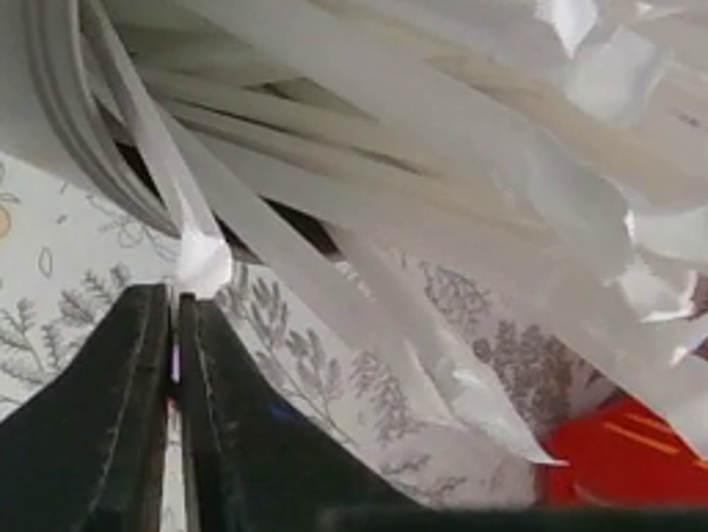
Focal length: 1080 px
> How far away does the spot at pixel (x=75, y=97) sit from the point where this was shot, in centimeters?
Estimated at 17.6 centimeters.
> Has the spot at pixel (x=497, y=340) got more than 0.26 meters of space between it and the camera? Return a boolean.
True
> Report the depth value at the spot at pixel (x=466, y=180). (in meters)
About 0.190 meters.
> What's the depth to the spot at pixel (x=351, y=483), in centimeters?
Maybe 8.5 centimeters.
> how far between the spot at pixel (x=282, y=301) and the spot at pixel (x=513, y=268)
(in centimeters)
Somewhere around 22.3 centimeters.
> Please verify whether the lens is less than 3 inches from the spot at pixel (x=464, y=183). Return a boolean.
False
